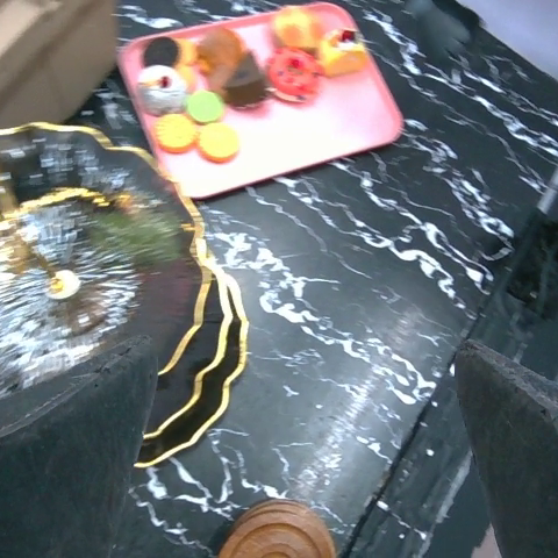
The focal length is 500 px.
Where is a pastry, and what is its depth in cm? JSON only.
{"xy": [294, 72], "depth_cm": 61.1}
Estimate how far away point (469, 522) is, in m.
0.534
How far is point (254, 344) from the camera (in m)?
0.541
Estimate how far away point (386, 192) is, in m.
0.626
